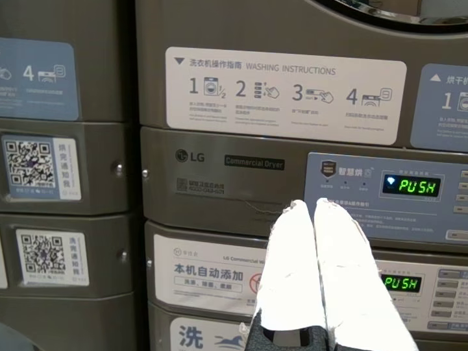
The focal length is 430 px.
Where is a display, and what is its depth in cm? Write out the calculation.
Position in the image: (398, 183)
Opposite edges: (383, 183), (440, 187)
Apparent size = √((440 - 383)² + (187 - 183)²) = 57 px
Actual size ≈ 7.1 cm
Distance from the camera = focal length × actual size / apparent size = 430 × 7.1 / 57 = 53.6 cm
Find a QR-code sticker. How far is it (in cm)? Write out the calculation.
Position in the image: (52, 250)
Opposite edges: (19, 256), (86, 259)
Apparent size = √((86 - 19)² + (259 - 256)²) = 67 px
Actual size ≈ 9.7 cm
Distance from the camera = focal length × actual size / apparent size = 430 × 9.7 / 67 = 62.3 cm
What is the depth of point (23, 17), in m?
0.513
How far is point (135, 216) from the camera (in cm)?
64.2
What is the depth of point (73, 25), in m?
0.520
